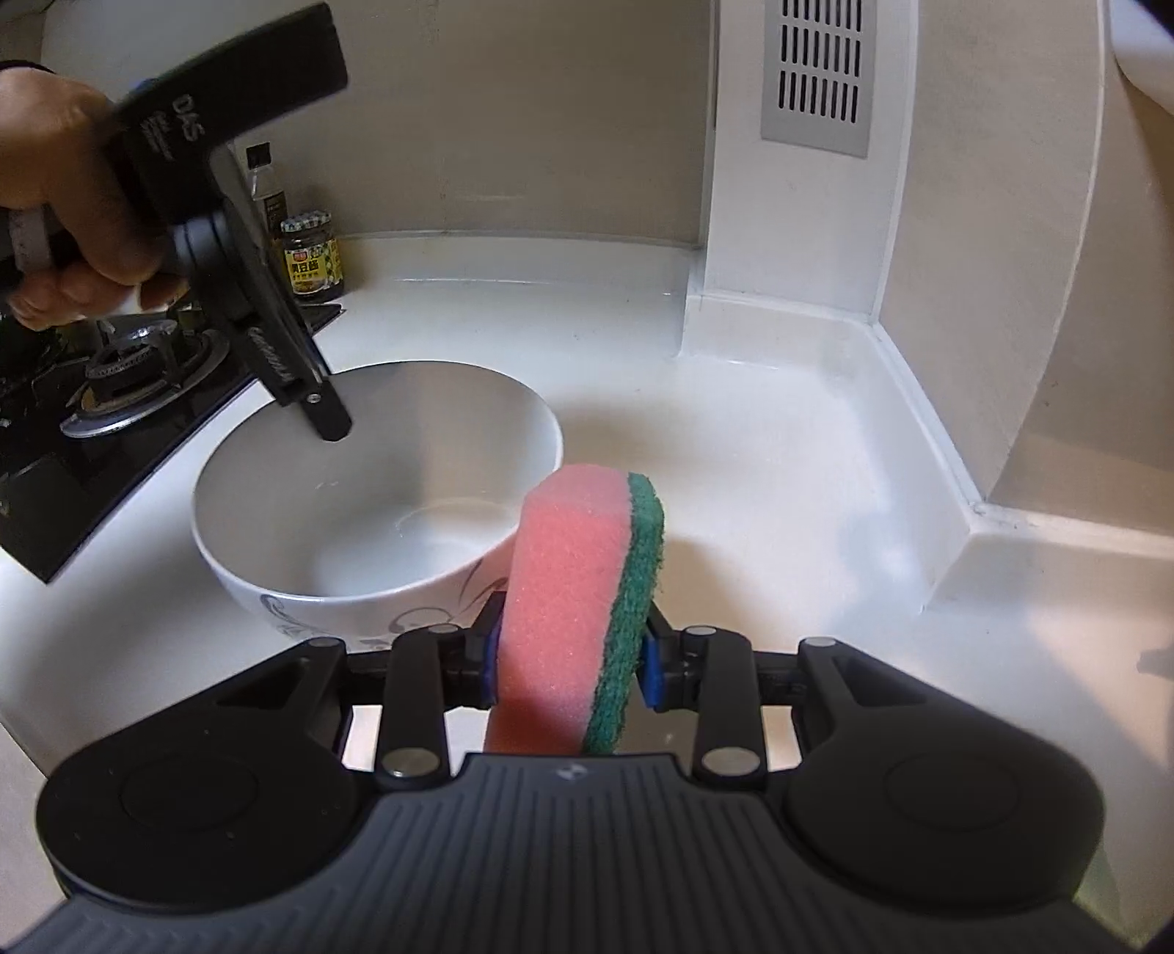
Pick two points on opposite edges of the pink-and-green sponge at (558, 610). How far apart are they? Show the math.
Physical span ≈ 2.7 cm
Opposite edges: (505, 602), (645, 625)
Span in the image = sqrt((645 - 505)^2 + (625 - 602)^2) = 142 px
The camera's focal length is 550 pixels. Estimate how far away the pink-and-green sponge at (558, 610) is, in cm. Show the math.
Distance from the camera = focal length * physical span / span in the image = 550 * 2.7 / 142 = 10.5 cm
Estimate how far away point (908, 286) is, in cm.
31.5
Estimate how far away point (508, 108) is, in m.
0.463
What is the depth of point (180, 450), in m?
0.338
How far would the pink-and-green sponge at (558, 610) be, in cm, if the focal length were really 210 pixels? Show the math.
Distance from the camera = focal length * physical span / span in the image = 210 * 2.7 / 142 = 4.0 cm
